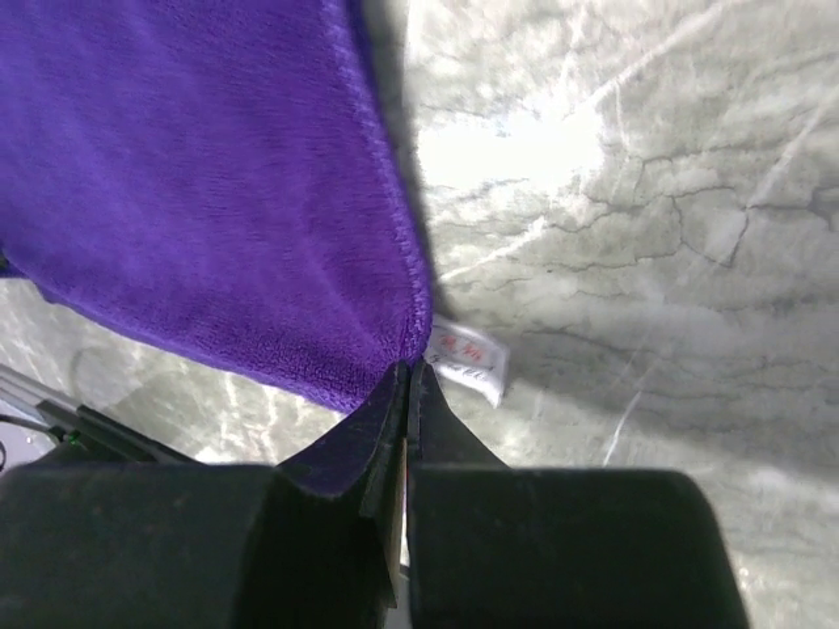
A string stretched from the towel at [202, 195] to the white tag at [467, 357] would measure 10 centimeters.
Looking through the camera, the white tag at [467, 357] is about 15 centimeters away.
